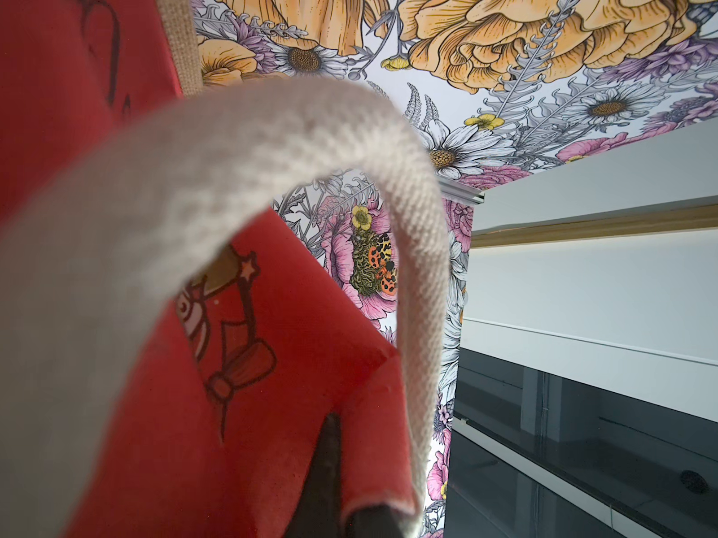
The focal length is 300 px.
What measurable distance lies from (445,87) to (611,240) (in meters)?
1.576

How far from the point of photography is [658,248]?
1.429 metres

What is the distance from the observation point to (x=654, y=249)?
4.728 ft

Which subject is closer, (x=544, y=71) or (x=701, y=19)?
(x=701, y=19)

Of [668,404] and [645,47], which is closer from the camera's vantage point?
[645,47]

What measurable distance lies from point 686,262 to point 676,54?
1368mm

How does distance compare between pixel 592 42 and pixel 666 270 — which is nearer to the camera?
pixel 592 42

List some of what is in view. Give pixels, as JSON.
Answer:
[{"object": "white rope handle", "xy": [413, 279]}]

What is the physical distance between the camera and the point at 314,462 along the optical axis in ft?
0.236

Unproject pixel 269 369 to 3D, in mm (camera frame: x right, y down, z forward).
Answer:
(-31, 32, 104)

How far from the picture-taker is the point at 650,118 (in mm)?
547

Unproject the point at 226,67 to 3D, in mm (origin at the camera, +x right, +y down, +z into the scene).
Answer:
(-227, -323, 498)

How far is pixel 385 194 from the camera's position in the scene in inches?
3.15

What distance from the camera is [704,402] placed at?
1.284 m

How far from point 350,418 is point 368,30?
465 mm

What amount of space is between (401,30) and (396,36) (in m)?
0.011

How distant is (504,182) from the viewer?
877 millimetres

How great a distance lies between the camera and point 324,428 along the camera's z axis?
0.273ft
